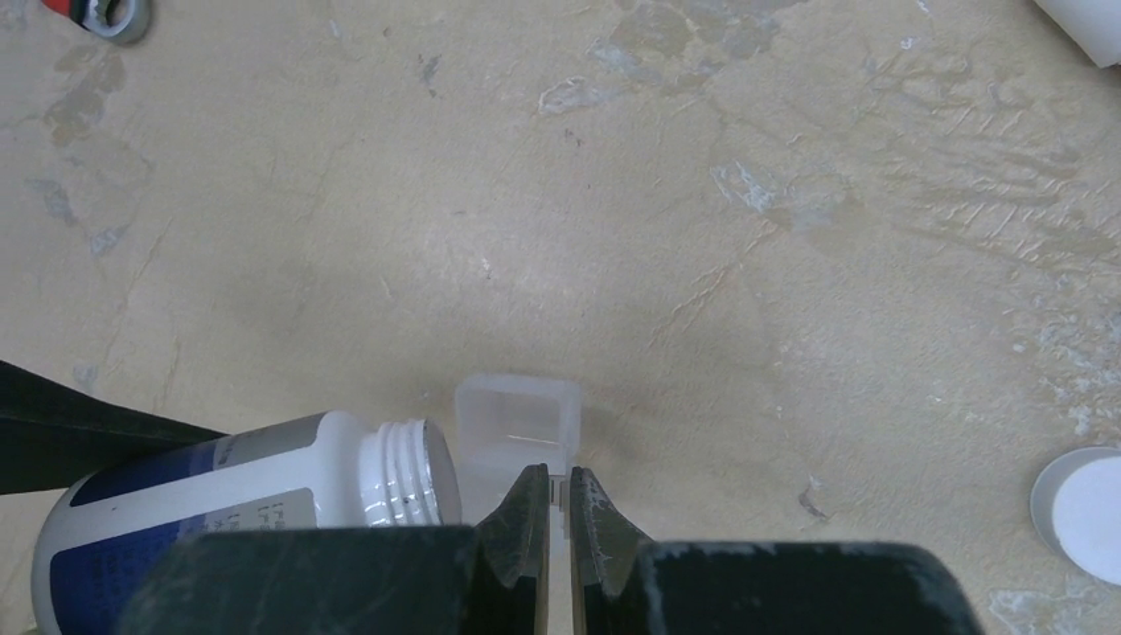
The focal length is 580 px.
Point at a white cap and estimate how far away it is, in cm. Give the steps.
Position in the image: (1076, 492)
Opposite edges: (1075, 450), (1075, 564)
Apparent size = 564 - 450 = 114 px
Physical size ≈ 3.4 cm
Depth = focal length * physical size / apparent size = 580 * 3.4 / 114 = 17.3 cm
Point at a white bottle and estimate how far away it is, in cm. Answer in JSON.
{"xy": [320, 472], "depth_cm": 12.8}
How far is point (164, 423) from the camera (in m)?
0.149
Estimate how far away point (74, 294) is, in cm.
29.0
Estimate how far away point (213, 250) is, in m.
0.269
